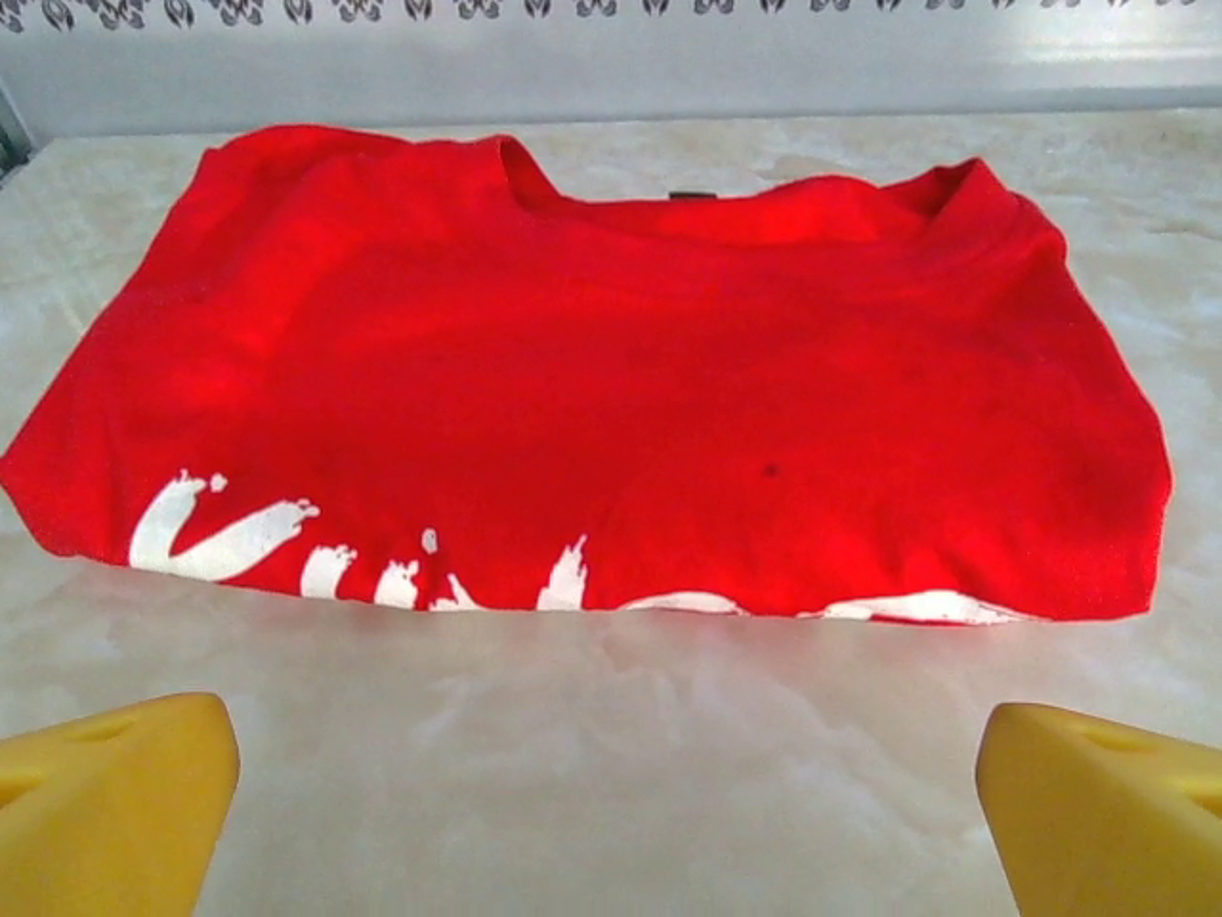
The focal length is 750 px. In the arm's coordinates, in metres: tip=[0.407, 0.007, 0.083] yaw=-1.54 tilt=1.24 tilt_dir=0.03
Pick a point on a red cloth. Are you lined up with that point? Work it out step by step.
Red cloth: pixel (804, 396)
Where the gripper would land if lowered vertically: (597, 899)
Error right in the image ~ 0.046 m
Error up in the image ~ 0.092 m
Image right, in the arm's axes = (cos(yaw), sin(yaw)) = (cos(-1.54), sin(-1.54)) = (0.031, -1.000)
Image up, in the arm's axes = (-sin(yaw), cos(yaw)) = (1.000, 0.031)
Move = error right * image right + error up * image up = 0.046 * (0.031, -1.000) + 0.092 * (1.000, 0.031) = (0.093, -0.043) m
New position = tip + move = (0.407, 0.007) + (0.093, -0.043) = (0.500, -0.036) m
Distance to move = sqrt(0.093**2 + (-0.043)**2) = 0.102 m
Lined up (within 0.02 m)? 0.102 >= 0.02, so no
